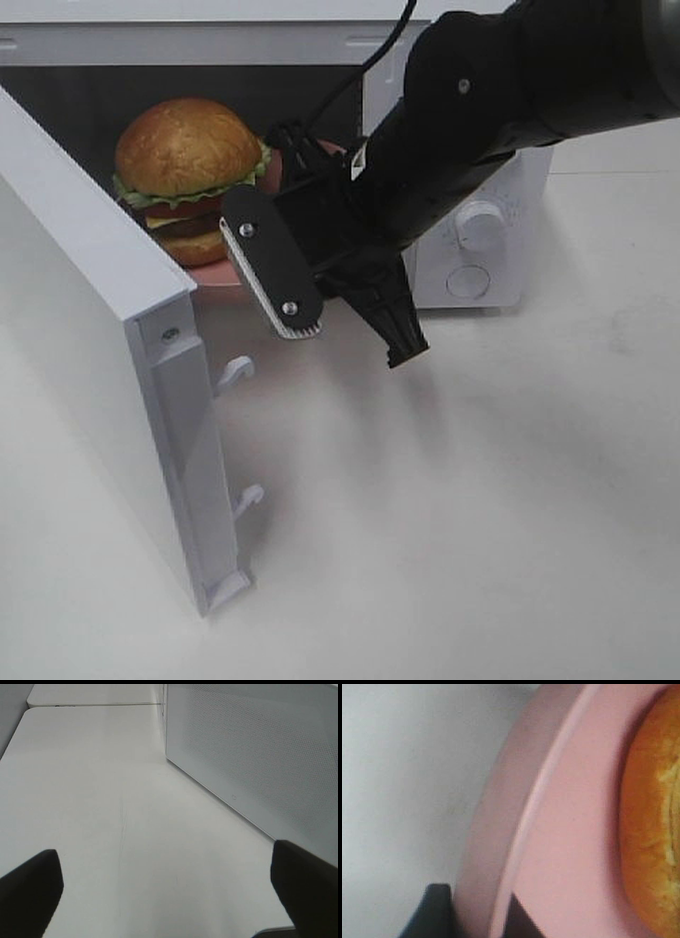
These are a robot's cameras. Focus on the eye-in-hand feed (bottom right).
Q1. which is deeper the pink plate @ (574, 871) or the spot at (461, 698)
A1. The spot at (461, 698) is the more distant one.

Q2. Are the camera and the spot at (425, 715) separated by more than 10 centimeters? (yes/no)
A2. Yes.

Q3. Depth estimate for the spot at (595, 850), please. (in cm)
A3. 15.4 centimeters from the camera.

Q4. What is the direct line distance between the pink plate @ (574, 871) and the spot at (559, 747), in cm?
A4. My estimate is 6.8 centimeters.

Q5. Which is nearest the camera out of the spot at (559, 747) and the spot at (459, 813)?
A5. The spot at (559, 747) is the nearer one.

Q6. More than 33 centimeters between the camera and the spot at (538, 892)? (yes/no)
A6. No.

